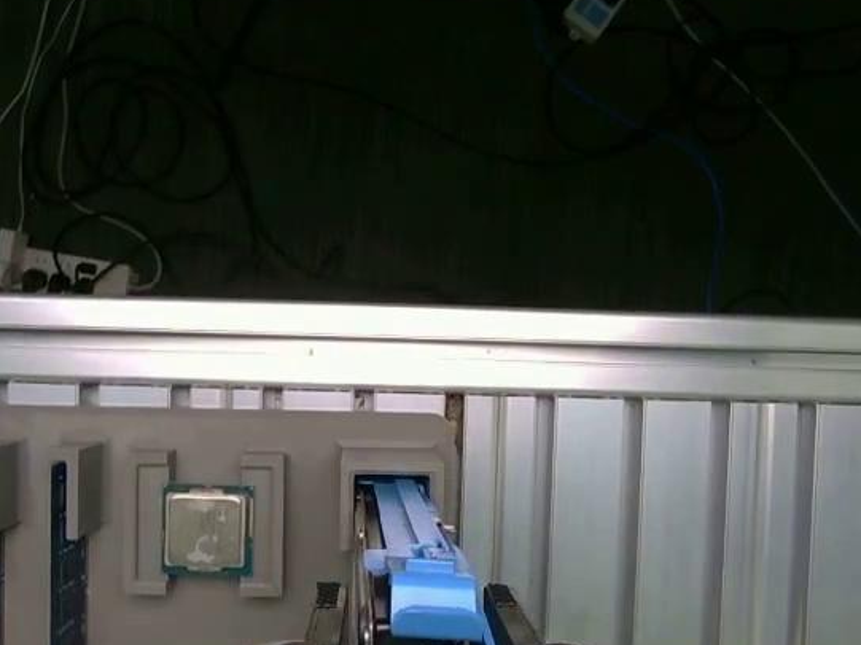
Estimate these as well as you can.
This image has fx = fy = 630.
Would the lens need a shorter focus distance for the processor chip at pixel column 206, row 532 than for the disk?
no
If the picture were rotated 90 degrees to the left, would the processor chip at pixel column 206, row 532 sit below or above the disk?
below
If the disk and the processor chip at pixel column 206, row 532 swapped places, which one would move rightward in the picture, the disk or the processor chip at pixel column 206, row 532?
the processor chip
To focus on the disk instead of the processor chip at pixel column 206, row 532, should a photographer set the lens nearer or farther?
nearer
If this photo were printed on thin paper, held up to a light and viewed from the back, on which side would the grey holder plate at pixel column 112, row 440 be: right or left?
right
